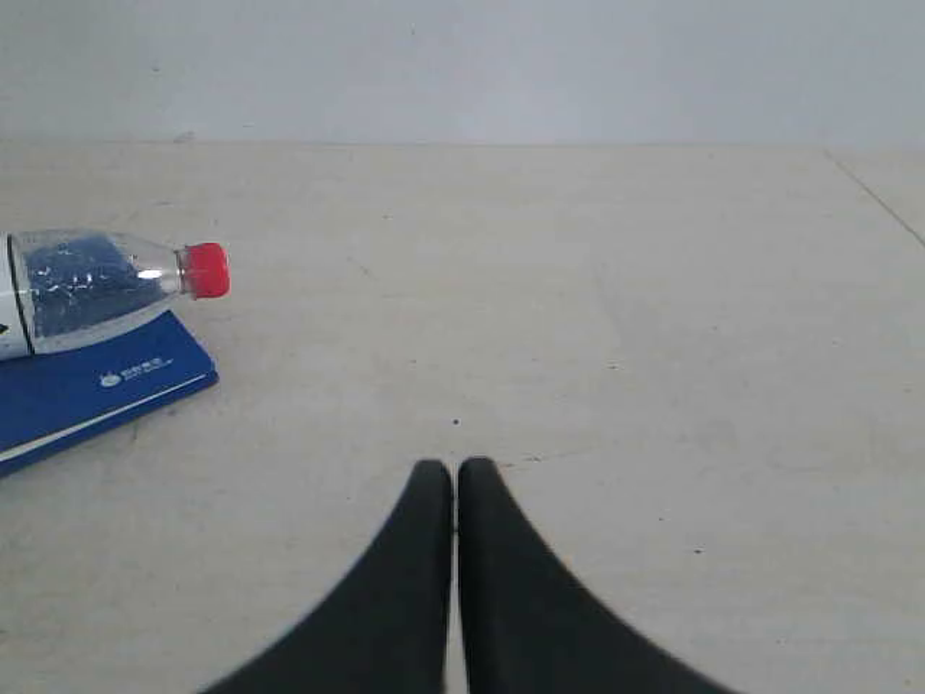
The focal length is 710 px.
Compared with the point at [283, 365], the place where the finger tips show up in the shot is lower.
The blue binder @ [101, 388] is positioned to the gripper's left.
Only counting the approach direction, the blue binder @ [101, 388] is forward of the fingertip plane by 236 millimeters.
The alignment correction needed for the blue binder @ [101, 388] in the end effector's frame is 184 millimeters to the left and 90 millimeters down.
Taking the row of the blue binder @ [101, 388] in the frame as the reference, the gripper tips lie below it.
